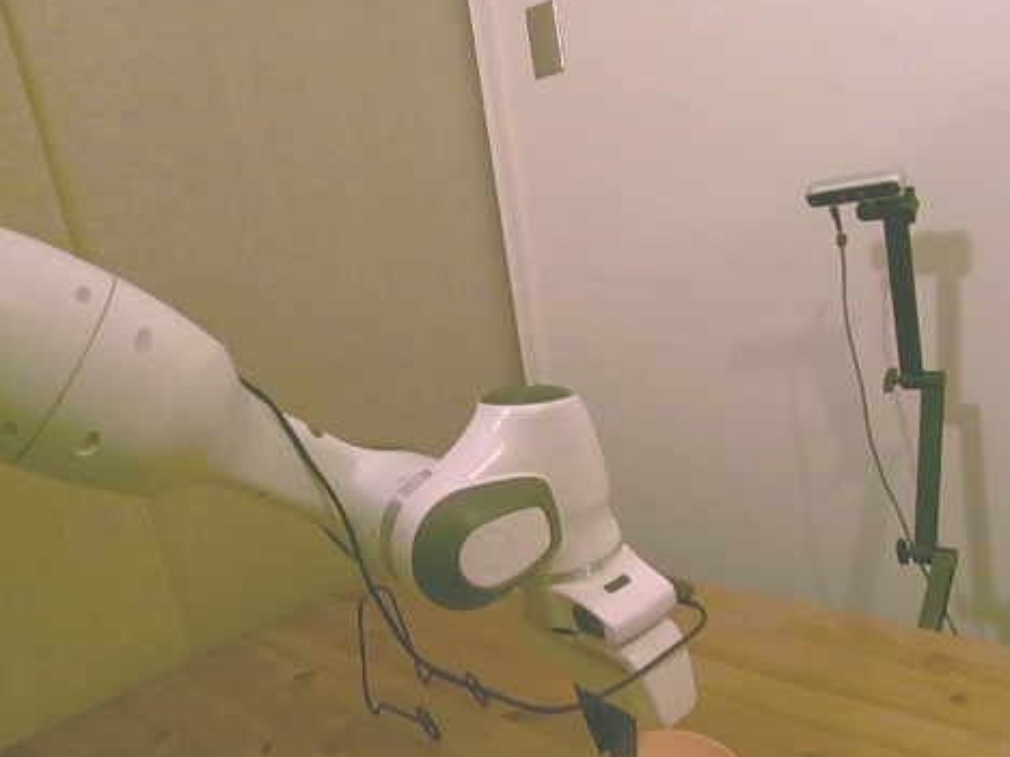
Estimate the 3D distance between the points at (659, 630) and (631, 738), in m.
0.149
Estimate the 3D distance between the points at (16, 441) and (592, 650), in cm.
41.0
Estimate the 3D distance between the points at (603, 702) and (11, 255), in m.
0.504
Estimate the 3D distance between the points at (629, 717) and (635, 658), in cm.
12.6
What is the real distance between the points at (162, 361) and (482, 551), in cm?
22.2
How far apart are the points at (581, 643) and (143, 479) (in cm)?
35.1
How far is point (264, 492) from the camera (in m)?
0.579
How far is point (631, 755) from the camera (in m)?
0.712
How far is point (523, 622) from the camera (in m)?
0.731
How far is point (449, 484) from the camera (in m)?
0.555
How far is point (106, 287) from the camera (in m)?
0.417
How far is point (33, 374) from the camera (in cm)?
38.6
